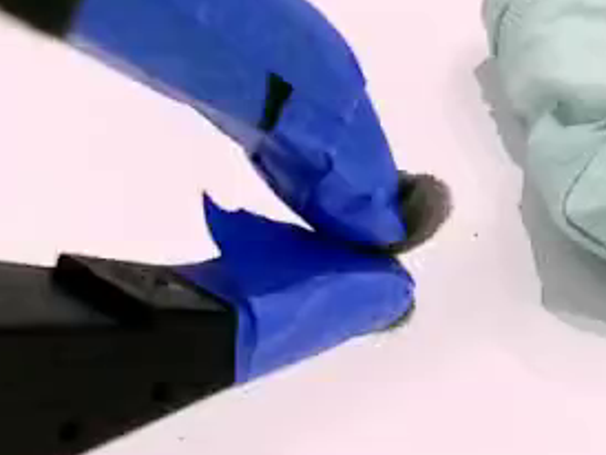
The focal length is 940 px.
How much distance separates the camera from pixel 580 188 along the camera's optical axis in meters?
0.18

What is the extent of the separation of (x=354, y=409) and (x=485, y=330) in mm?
31

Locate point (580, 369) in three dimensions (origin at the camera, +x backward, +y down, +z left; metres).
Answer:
(-0.162, 0.028, -0.049)

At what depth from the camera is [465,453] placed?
15.1 cm

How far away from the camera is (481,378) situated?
16.8 cm

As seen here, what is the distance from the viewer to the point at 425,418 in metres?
0.16

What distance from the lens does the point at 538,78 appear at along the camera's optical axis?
0.21 metres

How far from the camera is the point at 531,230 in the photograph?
209 mm

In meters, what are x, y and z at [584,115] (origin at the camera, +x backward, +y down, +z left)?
(-0.199, -0.027, -0.060)

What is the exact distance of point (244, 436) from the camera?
0.558ft

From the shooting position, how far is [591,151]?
18.9 centimetres

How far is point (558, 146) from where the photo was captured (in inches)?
7.74

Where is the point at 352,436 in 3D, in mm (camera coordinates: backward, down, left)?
(-163, 40, -8)
